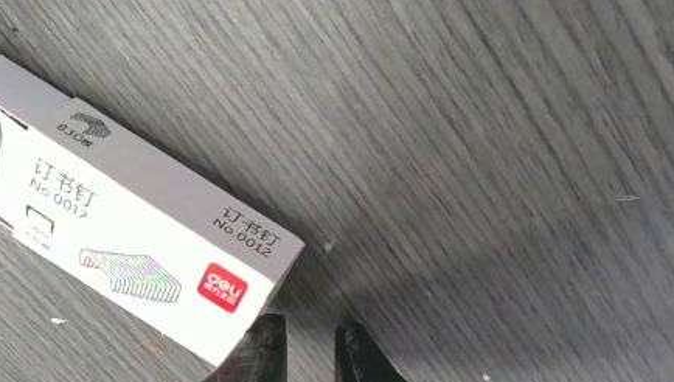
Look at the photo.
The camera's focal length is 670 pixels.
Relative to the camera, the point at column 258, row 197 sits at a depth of 13.5 cm.
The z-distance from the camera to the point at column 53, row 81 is 13.5 cm.
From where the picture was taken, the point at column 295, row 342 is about 15.3 cm away.
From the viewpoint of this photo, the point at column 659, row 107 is 10.5 cm away.
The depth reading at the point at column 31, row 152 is 12.5 cm.
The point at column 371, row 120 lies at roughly 11.9 cm from the camera.
